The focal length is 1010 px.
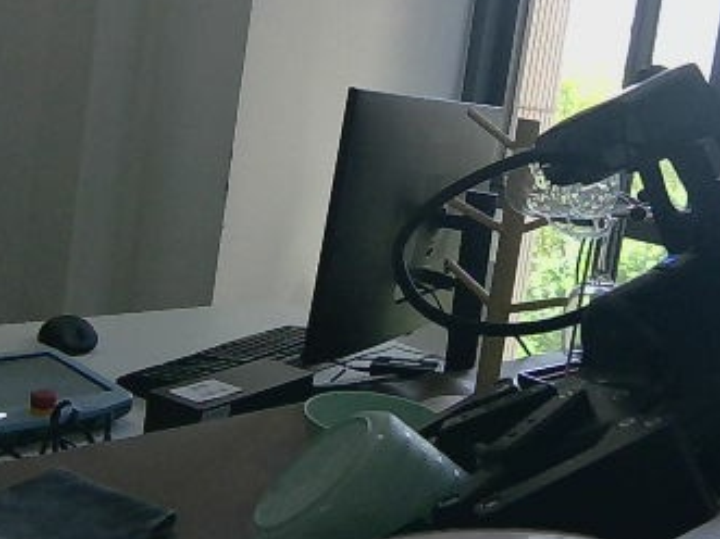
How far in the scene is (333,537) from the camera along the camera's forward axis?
29.7 cm

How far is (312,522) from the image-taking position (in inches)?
11.77

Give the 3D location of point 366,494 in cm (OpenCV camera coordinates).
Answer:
(0.2, 6.6, 30.3)

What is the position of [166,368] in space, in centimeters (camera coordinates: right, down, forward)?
(-27.4, 13.9, 146.5)

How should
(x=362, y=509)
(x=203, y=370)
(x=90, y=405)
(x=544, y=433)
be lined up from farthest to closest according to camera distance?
(x=203, y=370) → (x=90, y=405) → (x=544, y=433) → (x=362, y=509)

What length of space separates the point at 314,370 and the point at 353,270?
24.5cm

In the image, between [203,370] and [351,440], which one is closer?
[351,440]

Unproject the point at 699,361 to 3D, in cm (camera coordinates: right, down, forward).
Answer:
(11.1, 3.0, 33.1)

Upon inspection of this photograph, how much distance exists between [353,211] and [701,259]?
818 millimetres

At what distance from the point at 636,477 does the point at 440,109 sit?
3.336 ft

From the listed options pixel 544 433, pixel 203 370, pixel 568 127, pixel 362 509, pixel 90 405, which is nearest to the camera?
pixel 362 509

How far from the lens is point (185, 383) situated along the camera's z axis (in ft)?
4.13

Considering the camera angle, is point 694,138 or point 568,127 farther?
point 568,127

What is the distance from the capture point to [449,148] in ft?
4.36

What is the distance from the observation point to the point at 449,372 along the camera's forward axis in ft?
4.29

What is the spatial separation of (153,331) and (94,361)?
0.722 ft

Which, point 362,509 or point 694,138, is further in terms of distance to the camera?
point 694,138

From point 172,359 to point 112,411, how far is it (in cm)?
26.2

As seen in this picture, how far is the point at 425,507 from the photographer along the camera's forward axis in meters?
0.31

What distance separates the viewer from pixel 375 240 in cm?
121.1

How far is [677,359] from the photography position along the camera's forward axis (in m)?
0.33

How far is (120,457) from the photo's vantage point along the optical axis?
35.83 inches

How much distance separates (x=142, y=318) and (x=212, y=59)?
1009 mm
